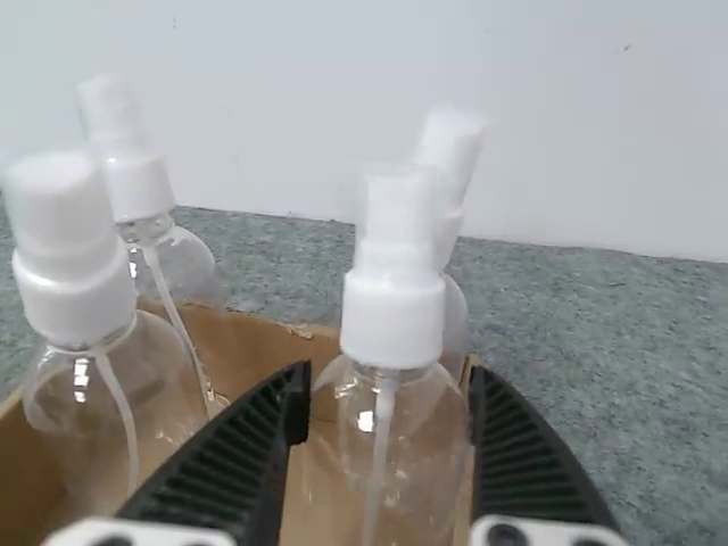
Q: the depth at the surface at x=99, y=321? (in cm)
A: Close to 11 centimeters.
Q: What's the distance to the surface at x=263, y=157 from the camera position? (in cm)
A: Maybe 37 centimeters.
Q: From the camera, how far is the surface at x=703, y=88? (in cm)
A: Close to 30 centimeters.
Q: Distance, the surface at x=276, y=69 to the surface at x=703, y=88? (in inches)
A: ~10 inches
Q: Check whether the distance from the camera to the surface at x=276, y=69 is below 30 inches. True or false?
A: True.
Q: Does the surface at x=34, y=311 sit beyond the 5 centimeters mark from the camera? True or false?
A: True.
